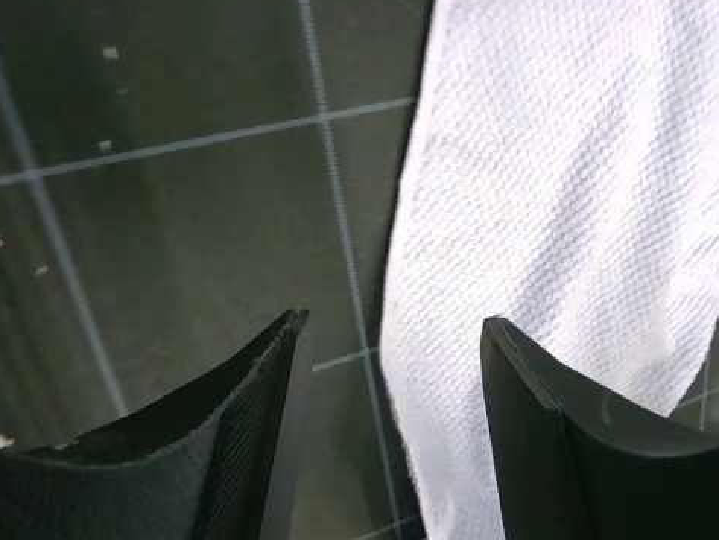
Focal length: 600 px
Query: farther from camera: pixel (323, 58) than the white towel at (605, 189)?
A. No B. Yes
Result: A.
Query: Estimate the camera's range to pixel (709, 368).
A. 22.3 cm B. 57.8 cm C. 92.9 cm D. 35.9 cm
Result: D.
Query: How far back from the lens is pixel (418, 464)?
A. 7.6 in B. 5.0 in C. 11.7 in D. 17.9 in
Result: C.
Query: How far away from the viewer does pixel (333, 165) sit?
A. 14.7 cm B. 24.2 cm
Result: B.
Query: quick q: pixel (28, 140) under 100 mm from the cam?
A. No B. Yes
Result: A.
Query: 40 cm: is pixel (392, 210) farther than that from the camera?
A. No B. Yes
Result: A.
